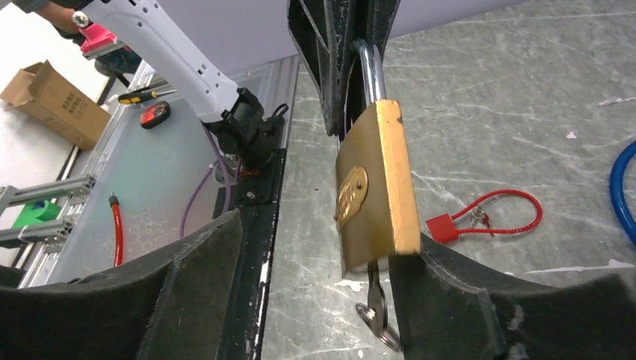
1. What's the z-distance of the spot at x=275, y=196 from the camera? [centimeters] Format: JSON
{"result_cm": 55.8}
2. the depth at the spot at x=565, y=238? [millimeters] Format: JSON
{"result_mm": 376}
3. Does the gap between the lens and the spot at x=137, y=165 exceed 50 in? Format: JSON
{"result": false}
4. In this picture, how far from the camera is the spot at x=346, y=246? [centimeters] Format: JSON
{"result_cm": 12.8}
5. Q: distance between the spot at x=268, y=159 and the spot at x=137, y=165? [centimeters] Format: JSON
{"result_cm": 36.7}
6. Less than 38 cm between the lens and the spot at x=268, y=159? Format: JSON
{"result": false}
